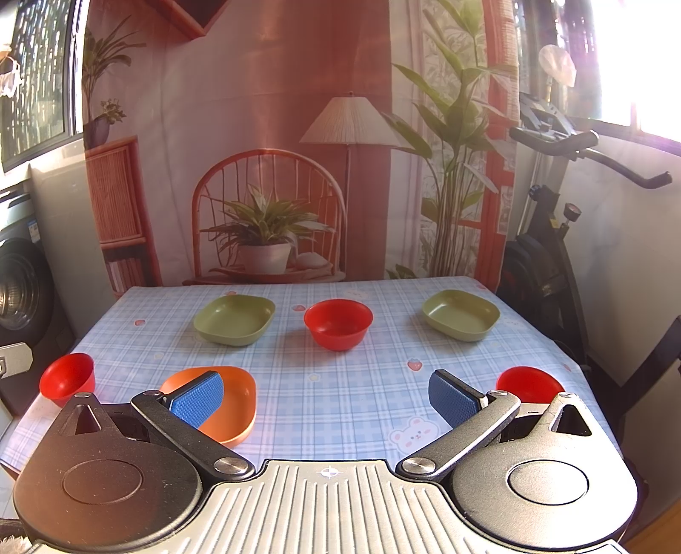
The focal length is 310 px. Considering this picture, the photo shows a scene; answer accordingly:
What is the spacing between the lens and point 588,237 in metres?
0.85

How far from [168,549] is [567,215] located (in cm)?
99.2

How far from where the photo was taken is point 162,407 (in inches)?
3.03

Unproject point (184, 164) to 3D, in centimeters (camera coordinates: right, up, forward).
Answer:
(-36.3, 34.1, 71.0)

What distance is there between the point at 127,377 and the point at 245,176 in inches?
21.33

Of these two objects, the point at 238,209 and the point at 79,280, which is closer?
the point at 238,209

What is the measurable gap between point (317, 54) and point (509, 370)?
0.77 metres

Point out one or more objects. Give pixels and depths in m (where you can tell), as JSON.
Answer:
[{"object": "tablecloth", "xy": [341, 383], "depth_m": 0.471}, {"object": "orange plate", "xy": [230, 399]}, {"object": "exercise bike", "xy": [553, 255], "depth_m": 0.762}]

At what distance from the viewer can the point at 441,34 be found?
56.9 cm

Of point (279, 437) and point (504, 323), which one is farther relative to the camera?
point (504, 323)

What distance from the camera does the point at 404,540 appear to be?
37 mm

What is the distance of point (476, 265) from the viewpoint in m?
0.89

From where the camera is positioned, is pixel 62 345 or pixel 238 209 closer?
pixel 238 209

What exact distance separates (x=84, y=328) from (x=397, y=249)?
1.60m

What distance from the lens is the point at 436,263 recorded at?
2.926 ft

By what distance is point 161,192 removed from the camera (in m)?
0.74

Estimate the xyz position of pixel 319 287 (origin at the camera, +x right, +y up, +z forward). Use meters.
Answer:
(-0.016, 0.022, 0.750)

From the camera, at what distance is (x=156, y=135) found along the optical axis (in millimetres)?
660
